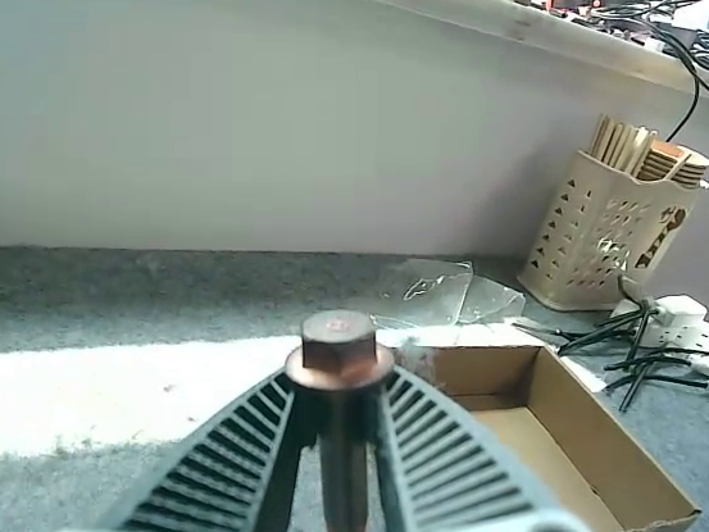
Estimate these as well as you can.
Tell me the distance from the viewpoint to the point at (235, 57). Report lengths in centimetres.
45.7
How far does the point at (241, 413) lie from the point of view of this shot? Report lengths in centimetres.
11.0
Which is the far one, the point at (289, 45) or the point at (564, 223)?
point at (564, 223)
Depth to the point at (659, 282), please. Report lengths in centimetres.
81.0
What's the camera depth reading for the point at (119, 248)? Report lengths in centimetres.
49.3
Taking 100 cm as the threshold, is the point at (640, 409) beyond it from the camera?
no
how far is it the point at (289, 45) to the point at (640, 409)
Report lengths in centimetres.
43.4
